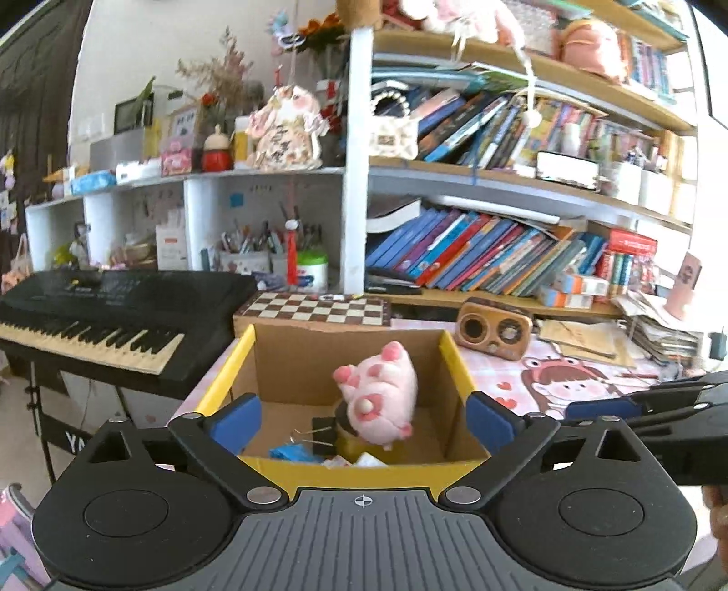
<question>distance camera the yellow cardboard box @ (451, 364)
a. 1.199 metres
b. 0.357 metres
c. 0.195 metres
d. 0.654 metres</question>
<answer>b</answer>
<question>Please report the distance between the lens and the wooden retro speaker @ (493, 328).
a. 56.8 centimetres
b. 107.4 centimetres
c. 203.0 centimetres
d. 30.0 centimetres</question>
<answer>a</answer>
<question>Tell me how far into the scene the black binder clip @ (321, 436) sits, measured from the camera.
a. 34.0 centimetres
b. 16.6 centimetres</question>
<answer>a</answer>
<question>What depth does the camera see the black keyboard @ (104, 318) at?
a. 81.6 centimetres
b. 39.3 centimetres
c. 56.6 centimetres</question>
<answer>c</answer>
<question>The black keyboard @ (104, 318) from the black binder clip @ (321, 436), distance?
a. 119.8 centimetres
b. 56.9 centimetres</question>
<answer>b</answer>
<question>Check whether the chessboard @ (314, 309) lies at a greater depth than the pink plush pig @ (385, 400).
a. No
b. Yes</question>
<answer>b</answer>
